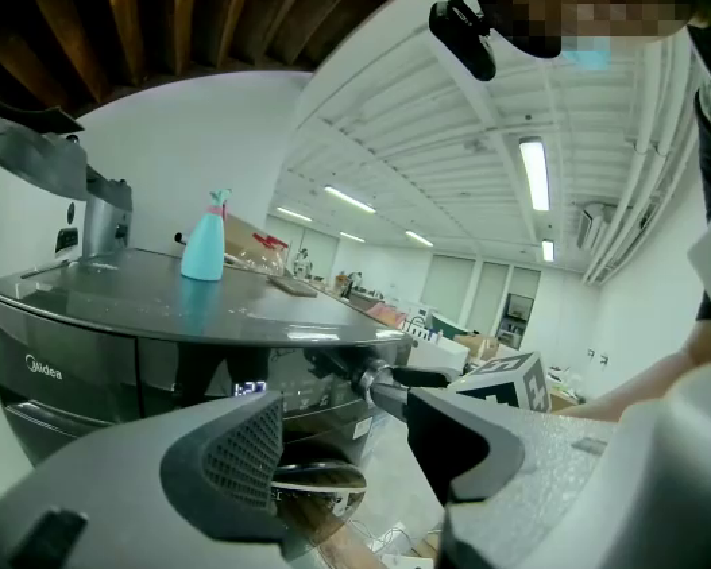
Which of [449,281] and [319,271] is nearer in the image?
[449,281]

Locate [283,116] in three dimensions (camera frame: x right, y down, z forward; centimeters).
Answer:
(-61.5, -147.5, 140.9)

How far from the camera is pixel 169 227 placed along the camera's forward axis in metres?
1.07

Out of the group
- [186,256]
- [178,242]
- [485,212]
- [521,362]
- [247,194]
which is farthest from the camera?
[485,212]

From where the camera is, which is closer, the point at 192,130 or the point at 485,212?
the point at 192,130

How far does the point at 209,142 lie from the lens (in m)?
1.09

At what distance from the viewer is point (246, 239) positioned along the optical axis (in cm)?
139.3

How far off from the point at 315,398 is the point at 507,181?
3203 millimetres

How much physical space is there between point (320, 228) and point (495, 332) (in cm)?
561.8

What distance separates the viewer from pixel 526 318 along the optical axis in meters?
4.25

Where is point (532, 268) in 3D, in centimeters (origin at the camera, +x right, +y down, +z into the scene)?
(460.5, -41.6, 430.5)

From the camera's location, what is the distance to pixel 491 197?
106.46 inches

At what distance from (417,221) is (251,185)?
4.32m

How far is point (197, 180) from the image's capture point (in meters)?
1.12

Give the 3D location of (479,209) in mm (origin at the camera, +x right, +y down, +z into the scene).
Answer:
(2258, -1365, 3236)

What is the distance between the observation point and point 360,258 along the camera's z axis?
633.3 cm

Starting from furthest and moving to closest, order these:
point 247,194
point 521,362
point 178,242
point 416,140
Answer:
1. point 416,140
2. point 247,194
3. point 178,242
4. point 521,362

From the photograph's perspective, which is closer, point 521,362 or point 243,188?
point 521,362

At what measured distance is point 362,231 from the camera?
220.52 inches

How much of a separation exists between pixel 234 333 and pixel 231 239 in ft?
4.57

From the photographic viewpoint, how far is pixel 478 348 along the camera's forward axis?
12.569 feet

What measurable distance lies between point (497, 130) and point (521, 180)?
3.041ft

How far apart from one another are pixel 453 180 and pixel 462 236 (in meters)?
2.41
